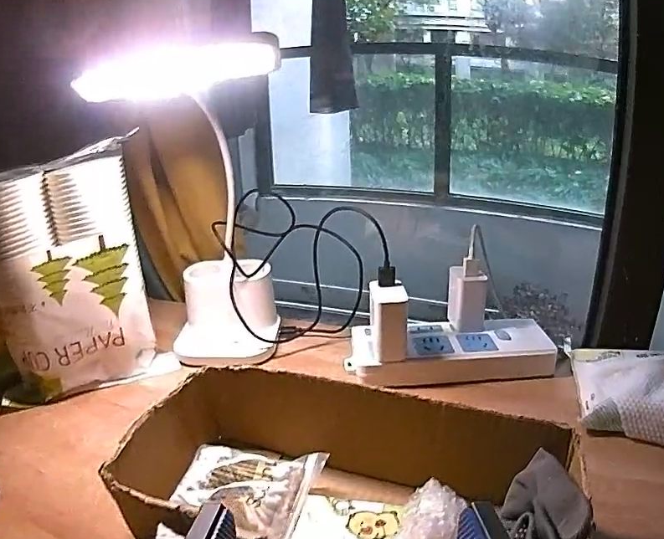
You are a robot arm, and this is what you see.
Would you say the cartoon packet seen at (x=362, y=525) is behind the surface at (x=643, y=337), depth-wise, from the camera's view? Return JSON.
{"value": false}

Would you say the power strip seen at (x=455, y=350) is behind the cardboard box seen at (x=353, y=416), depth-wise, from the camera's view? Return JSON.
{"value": true}

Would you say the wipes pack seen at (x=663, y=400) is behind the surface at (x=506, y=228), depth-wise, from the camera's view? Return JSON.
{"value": false}

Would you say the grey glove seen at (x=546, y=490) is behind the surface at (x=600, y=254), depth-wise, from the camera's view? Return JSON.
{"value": false}

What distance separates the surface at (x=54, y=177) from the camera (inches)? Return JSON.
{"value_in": 15.3}

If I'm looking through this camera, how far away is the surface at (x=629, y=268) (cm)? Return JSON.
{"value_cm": 48.5}

